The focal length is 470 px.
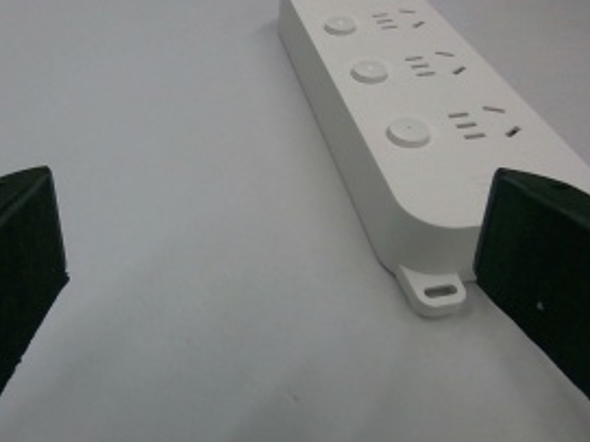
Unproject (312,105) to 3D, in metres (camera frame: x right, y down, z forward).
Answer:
(0.008, -0.057, 0.236)

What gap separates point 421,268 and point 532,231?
0.077 metres

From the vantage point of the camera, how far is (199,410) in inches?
5.46

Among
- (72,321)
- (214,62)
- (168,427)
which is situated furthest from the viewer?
(214,62)

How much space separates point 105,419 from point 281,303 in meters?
0.067

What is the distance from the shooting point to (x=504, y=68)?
0.266 m

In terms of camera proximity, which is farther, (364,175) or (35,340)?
(364,175)

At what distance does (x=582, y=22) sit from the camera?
30.2cm

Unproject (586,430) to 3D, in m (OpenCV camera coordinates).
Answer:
(0.080, 0.058, 0.142)

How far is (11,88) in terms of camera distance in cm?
25.1

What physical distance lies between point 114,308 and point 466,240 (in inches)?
4.69

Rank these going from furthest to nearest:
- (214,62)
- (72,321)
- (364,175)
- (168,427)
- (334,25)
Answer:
(214,62)
(334,25)
(364,175)
(72,321)
(168,427)

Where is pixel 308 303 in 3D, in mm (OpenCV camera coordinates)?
(4, 28, 165)

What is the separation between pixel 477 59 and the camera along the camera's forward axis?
8.47 inches

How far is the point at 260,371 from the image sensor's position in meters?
0.148

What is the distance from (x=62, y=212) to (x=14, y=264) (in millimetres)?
128

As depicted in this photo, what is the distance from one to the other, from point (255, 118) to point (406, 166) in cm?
9.4

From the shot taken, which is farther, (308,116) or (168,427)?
(308,116)

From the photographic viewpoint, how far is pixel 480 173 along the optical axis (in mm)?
167

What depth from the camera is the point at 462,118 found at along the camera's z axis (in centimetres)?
18.7

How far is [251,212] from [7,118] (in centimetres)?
14.9

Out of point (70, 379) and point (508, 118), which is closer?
point (70, 379)

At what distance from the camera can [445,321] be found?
6.43 inches
